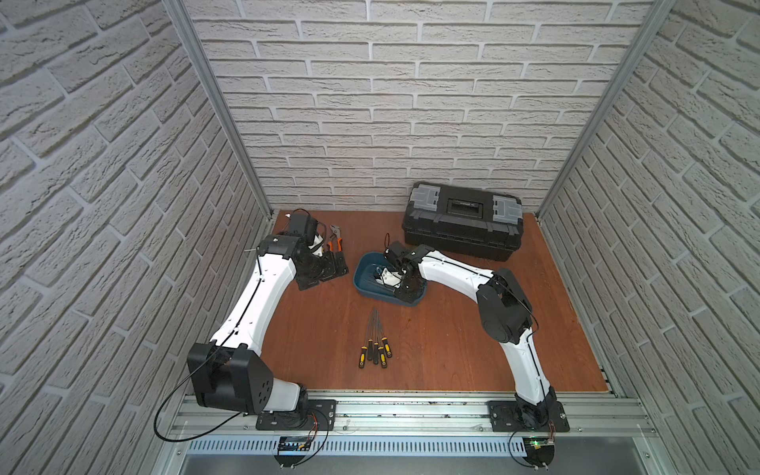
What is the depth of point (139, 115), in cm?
61.4
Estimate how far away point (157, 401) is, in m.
0.688
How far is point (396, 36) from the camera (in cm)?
76.5
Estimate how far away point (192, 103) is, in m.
0.790
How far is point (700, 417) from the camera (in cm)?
62.6
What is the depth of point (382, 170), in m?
1.116
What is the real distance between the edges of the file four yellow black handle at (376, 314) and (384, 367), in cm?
16.2
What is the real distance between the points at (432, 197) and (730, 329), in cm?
77.6
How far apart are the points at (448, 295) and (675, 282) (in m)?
0.576
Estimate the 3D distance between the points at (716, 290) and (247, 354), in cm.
89.7
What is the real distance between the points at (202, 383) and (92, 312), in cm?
30.3
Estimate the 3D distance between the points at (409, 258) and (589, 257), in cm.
67.4
